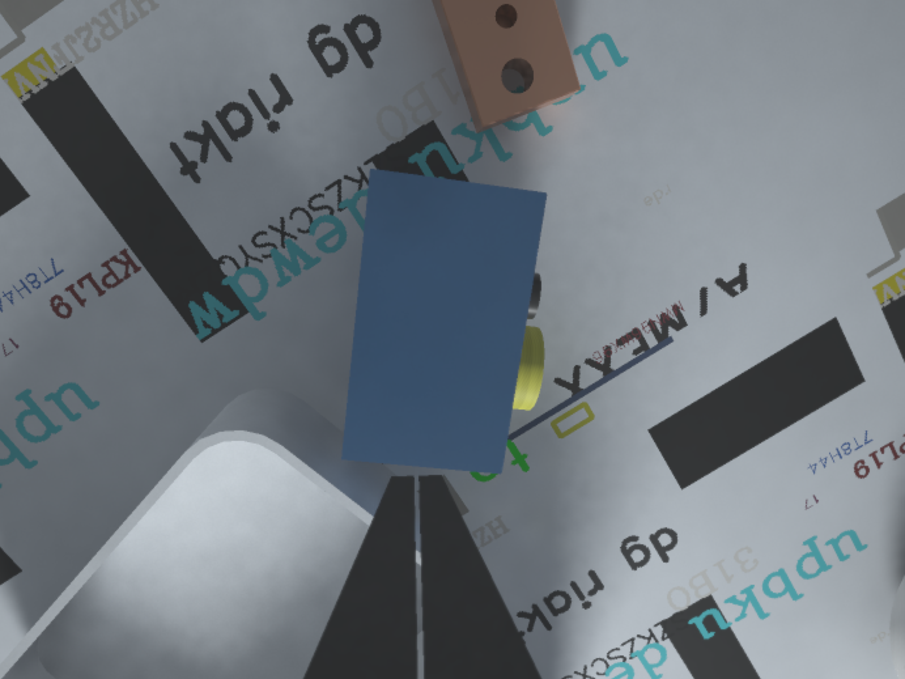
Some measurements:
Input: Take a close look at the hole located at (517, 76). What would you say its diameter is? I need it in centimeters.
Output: around 1.1 centimeters
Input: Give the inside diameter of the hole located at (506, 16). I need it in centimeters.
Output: around 0.7 centimeters
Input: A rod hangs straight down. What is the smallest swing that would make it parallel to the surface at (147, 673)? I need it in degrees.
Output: around 90°
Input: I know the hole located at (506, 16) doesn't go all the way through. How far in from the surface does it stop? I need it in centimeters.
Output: around 1.0 centimeters
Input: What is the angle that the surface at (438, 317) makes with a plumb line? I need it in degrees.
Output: around 90°
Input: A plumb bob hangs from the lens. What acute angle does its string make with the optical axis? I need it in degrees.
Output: around 13°
